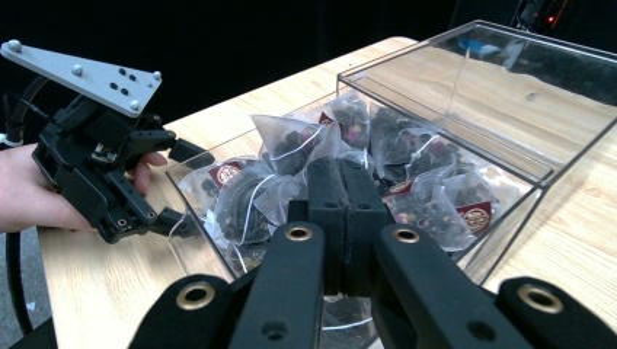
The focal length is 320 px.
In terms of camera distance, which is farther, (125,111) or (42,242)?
(42,242)

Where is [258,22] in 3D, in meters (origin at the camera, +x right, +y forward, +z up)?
(-0.168, 1.068, 0.515)

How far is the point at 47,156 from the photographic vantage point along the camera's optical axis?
0.223m

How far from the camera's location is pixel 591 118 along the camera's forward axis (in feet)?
0.913

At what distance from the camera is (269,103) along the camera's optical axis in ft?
1.383

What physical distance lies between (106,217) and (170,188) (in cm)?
10.5

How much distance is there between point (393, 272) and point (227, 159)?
6.23 inches

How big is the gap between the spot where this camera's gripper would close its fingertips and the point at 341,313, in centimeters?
4.9

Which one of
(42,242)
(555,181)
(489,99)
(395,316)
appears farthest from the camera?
(489,99)

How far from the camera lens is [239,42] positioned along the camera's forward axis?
1063 mm

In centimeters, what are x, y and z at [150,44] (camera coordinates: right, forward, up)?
(-45.4, 90.7, 37.5)

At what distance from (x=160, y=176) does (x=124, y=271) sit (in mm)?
108

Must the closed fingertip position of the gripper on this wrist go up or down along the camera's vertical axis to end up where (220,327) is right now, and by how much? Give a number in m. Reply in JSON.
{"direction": "down", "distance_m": 0.019}

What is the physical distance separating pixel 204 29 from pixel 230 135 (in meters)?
0.759

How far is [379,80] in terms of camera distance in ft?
0.887

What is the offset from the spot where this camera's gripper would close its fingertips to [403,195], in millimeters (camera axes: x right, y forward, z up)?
(40, 50, -4)

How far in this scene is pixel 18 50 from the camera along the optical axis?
6.81 inches

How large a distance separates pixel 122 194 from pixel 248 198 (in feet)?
0.381

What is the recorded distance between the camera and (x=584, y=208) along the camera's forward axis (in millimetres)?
278

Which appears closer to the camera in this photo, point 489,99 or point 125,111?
point 125,111

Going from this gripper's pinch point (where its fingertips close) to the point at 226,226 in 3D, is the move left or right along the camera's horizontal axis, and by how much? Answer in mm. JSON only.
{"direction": "left", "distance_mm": 52}

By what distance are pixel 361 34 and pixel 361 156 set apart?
132.6 cm

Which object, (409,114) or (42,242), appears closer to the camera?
(409,114)

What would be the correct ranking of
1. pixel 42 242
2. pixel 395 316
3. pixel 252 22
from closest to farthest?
pixel 395 316
pixel 42 242
pixel 252 22

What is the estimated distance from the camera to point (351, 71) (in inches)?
9.77

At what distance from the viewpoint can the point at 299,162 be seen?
7.41 inches

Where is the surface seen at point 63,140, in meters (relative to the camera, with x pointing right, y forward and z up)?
(-0.170, 0.218, 0.024)
